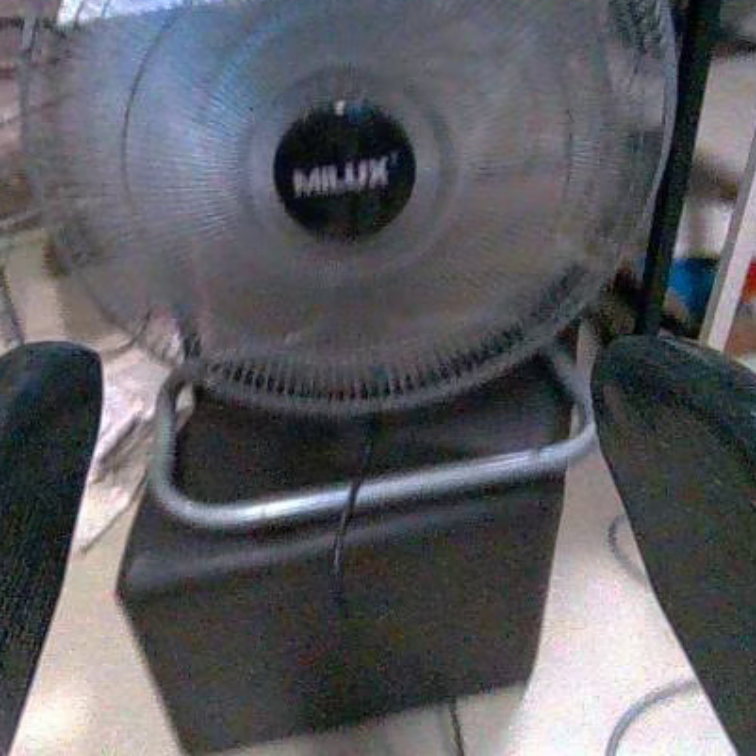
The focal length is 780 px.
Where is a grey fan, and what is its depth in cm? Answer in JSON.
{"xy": [349, 134], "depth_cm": 47.4}
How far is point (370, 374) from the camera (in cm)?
59.6
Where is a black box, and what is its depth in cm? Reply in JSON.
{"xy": [351, 587], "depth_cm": 63.3}
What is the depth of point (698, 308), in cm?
100.5
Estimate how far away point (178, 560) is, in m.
0.612
